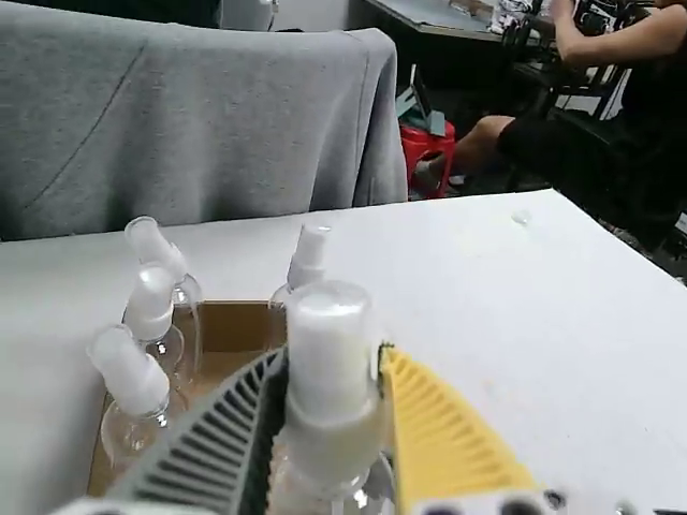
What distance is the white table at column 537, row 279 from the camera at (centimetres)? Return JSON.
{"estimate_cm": 55.7}
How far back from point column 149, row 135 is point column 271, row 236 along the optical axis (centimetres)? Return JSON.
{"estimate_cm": 7.5}
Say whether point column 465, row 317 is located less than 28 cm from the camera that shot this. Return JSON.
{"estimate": false}
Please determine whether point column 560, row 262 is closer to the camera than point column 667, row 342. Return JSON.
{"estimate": false}
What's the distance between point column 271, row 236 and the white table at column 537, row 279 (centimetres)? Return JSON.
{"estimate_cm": 30.8}
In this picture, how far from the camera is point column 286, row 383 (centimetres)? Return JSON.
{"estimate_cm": 11.7}
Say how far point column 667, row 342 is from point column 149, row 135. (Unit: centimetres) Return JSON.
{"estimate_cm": 56.8}
